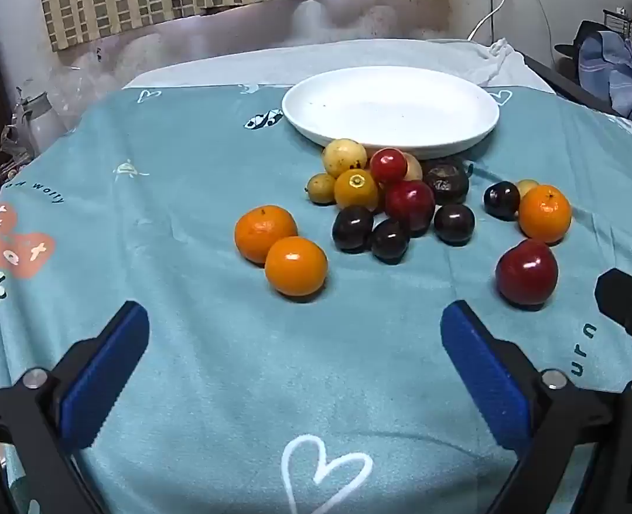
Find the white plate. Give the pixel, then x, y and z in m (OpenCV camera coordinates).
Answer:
[463, 141], at (0.137, -0.101, 0.299)

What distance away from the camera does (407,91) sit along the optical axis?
17.69 inches

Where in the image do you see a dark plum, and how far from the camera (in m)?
[501, 200], 0.259 m

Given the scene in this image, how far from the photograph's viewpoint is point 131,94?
57.3cm

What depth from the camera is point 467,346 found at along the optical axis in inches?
3.79

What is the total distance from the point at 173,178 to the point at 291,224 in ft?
0.56

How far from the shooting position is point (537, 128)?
1.117ft

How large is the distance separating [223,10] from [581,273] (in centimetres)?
113.6

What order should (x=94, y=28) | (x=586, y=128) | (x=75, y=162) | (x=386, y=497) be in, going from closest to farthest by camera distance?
1. (x=386, y=497)
2. (x=586, y=128)
3. (x=75, y=162)
4. (x=94, y=28)

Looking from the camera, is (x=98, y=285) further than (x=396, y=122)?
No

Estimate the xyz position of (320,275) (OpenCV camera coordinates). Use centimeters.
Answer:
(0.3, 1.2, 22.3)

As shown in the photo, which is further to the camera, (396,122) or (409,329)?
(396,122)

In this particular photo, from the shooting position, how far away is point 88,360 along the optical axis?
73mm

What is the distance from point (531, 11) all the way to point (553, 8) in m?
0.12

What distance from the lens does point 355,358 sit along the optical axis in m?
0.20

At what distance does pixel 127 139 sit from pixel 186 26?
885 mm

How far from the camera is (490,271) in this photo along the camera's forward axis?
0.23m

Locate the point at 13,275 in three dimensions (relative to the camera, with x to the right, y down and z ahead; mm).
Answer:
(-250, 27, 223)

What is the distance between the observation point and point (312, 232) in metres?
0.28

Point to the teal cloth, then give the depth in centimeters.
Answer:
(188,414), 17.4 centimeters
